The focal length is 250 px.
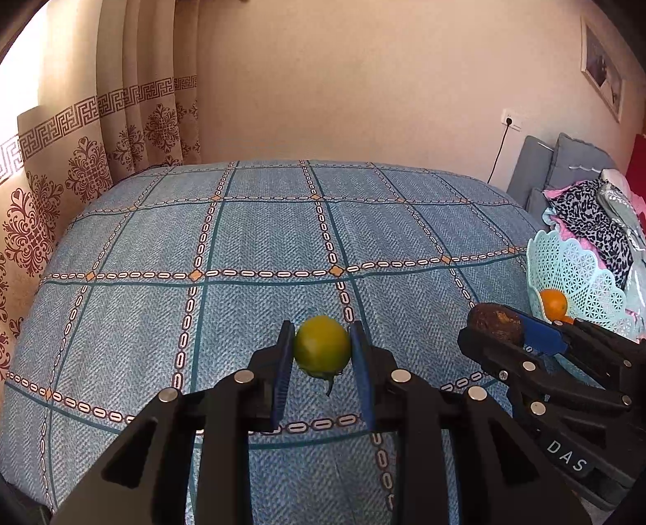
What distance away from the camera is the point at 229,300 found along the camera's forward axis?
191 millimetres

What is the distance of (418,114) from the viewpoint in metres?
0.950

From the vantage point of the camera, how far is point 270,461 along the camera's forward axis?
0.111m

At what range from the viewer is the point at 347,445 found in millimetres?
125

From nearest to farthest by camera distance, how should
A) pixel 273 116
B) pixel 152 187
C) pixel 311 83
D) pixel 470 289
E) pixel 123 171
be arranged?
pixel 470 289, pixel 152 187, pixel 123 171, pixel 311 83, pixel 273 116

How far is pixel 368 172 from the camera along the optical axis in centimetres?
42.4

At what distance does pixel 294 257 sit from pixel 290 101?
90.3 cm

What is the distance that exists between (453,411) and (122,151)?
63.4 centimetres

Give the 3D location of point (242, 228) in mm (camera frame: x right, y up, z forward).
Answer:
(-85, 36, 256)

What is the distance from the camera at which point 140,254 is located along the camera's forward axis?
21.0 centimetres

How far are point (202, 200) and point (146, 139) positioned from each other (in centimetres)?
49.7

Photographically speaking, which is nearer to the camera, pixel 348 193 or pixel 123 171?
pixel 348 193

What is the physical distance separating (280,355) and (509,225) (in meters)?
0.408

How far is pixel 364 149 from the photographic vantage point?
104.6 cm

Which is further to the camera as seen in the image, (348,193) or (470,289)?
(348,193)

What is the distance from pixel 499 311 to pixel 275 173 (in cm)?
35.5

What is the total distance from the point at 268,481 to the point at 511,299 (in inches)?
11.21

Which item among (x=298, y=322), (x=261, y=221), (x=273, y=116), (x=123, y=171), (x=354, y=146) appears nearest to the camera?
(x=298, y=322)

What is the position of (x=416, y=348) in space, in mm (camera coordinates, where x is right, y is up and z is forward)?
(74, -67, 182)

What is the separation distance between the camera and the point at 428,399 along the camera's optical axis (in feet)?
0.218

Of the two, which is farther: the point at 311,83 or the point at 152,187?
the point at 311,83

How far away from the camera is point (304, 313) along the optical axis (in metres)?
0.196

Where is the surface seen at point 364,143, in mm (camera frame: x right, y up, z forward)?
(186, 526, 1028)
